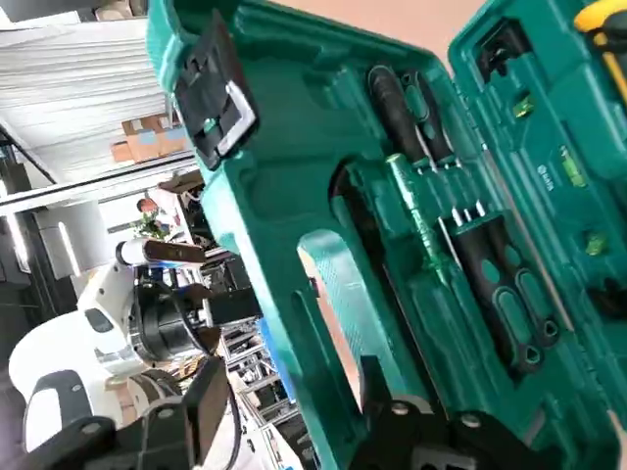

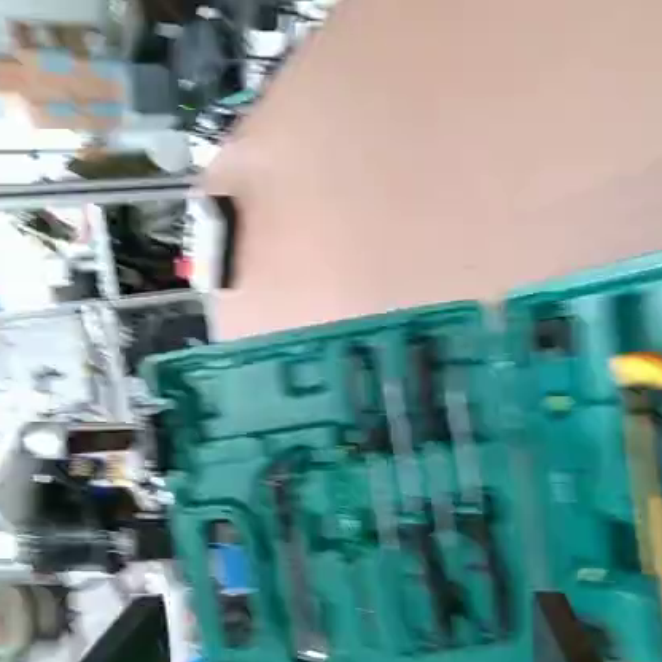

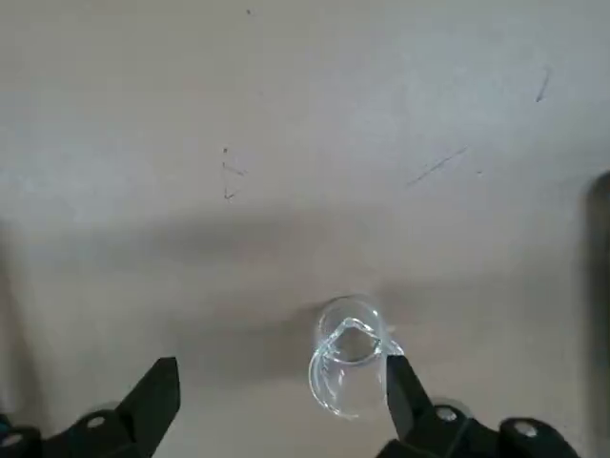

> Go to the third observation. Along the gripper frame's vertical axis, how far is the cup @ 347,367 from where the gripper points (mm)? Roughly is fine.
down: 46
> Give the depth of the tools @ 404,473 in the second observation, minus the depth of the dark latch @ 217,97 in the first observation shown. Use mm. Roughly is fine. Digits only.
284
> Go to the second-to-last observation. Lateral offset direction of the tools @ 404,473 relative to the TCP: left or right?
right
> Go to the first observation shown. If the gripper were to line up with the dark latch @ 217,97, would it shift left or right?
left
